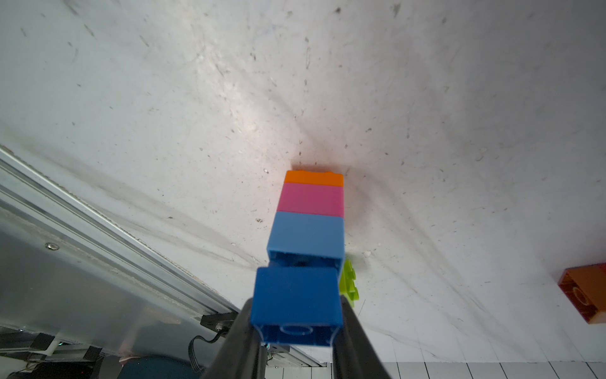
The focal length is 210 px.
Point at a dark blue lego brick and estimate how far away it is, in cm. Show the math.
Location: (295, 313)
Edge pixels: (252, 305), (340, 307)
Apparent size = sqrt((340 - 252)^2 + (307 - 305)^2) = 88 px
True size ≈ 3.0 cm
Depth = focal length * true size / apparent size = 210 * 3.0 / 88 = 7.2 cm
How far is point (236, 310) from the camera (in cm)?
30.1
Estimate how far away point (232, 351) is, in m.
0.065
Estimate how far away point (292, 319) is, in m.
0.071
